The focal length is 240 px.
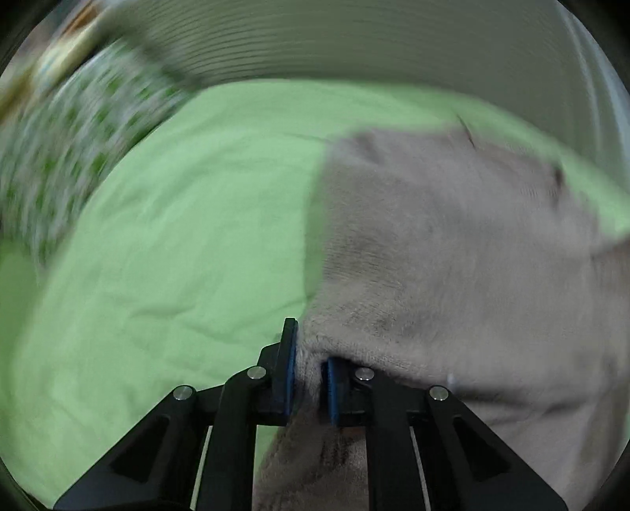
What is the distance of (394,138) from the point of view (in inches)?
7.16

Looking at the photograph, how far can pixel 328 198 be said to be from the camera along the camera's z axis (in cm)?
14.9

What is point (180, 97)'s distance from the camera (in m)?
0.251

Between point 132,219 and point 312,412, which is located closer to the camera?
point 312,412

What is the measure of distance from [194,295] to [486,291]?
0.193 metres

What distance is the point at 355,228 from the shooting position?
0.132 m

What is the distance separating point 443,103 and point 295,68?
19.5cm

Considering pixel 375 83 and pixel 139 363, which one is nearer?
pixel 139 363

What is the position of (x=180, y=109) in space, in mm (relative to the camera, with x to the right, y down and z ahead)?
(-173, -194, 239)

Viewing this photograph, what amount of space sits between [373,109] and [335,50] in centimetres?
12.1

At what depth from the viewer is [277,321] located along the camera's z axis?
0.460ft

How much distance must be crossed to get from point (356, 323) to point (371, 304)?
0.014 m

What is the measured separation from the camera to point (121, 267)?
0.154 meters

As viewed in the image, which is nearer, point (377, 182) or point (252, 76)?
point (377, 182)

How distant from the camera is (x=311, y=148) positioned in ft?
0.635

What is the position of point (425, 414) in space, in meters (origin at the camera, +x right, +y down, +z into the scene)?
(0.037, 0.052, 0.060)

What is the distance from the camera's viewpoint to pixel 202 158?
19.8cm
